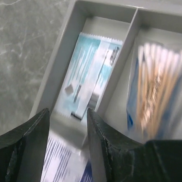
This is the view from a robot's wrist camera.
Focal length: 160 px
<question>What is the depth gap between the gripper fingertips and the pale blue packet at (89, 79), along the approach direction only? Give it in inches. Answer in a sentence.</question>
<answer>The remaining forward travel before the fingers are even with the pale blue packet at (89, 79) is 2.2 in.</answer>
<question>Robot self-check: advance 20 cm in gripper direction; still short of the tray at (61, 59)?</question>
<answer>No</answer>
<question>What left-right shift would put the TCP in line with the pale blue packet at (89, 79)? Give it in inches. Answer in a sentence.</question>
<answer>In the left-right direction, the pale blue packet at (89, 79) is displaced from the claw by 0.9 in right.</answer>
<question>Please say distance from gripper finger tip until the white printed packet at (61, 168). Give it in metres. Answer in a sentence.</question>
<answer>From the end effector fingertips to the white printed packet at (61, 168) it is 0.073 m.</answer>
